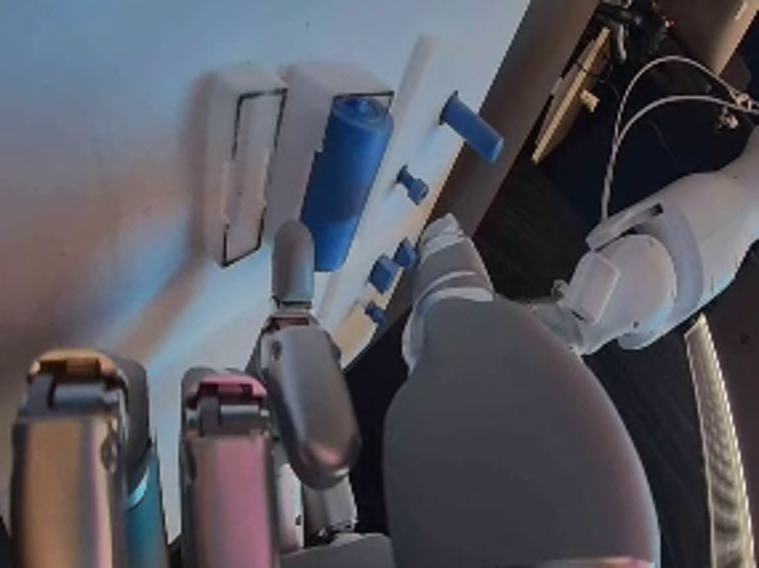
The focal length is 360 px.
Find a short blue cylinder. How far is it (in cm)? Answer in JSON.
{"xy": [358, 132], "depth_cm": 11.2}
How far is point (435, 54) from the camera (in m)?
0.16
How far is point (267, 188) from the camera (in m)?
0.12
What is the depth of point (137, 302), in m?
0.11
